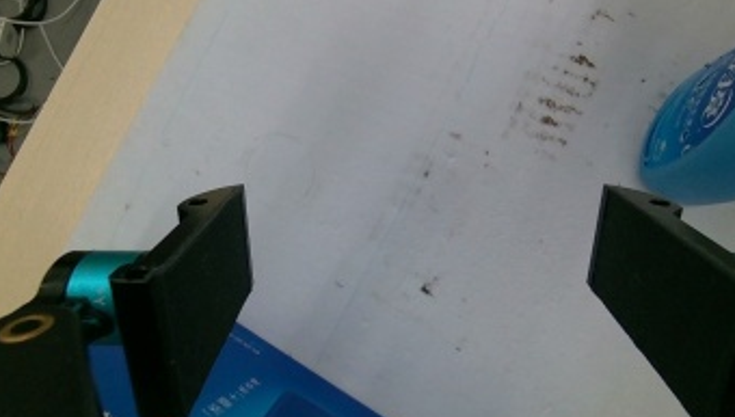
**Question:** For the spot at pixel column 46, row 3 and the spot at pixel column 489, row 72, which is farther from the camera?
**Answer:** the spot at pixel column 46, row 3

**Question:** How far is the spot at pixel column 176, row 266 from where the picture was taken?
**Answer:** 75 mm

**Question:** Measure how far the spot at pixel column 78, row 3 and the spot at pixel column 46, row 3 are from each other.
**Answer:** 86 mm

**Question:** distance camera the spot at pixel column 420, row 342
**Answer:** 304 mm

**Question:** depth of the spot at pixel column 403, row 111
**Answer:** 317 mm

